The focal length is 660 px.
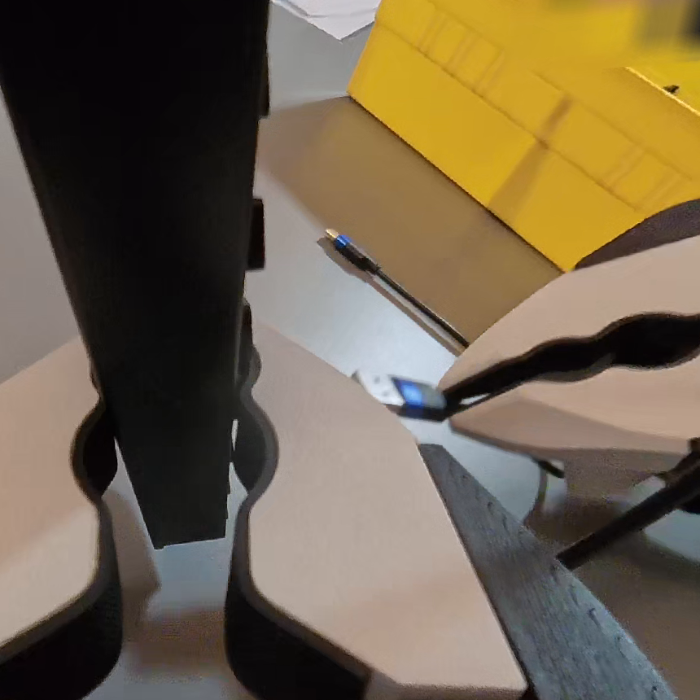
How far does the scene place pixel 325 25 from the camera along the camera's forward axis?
0.574m

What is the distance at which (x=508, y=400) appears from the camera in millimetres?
201

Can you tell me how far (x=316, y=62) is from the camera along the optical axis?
510 millimetres

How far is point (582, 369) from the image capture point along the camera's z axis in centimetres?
22.2

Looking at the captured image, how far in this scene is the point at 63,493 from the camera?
7.7 centimetres

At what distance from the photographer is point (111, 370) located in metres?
0.084

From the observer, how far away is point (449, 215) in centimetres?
43.1

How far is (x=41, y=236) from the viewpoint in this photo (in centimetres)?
24.4

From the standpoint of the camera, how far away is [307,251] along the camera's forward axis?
32.9 cm
